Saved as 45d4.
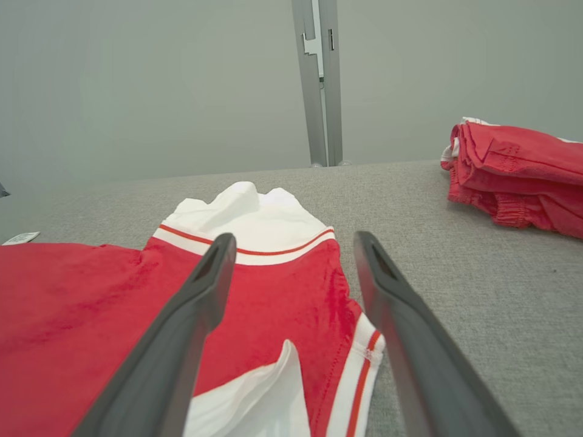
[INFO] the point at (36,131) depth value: 74.4 cm
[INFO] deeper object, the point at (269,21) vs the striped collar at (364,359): the point at (269,21)
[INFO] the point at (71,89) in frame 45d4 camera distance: 66.7 cm
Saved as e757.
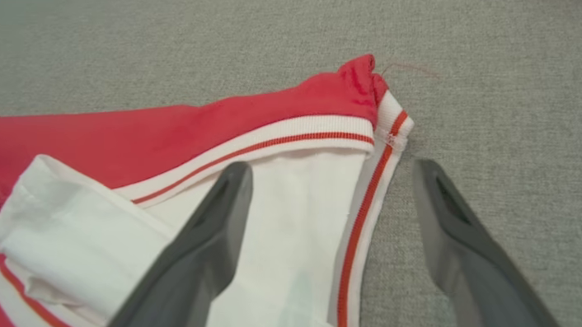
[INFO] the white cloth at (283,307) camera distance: 13.6 cm
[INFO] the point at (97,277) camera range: 14.7 cm
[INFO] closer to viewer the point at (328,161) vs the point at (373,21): the point at (328,161)
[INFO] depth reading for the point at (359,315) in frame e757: 14.6 cm
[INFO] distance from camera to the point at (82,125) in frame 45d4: 71.8 cm
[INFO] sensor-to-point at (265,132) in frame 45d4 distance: 66.8 cm
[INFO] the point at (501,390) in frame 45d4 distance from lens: 14.5 cm
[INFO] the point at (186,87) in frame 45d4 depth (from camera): 63.4 cm
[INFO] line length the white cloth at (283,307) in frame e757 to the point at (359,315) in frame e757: 2.9 cm
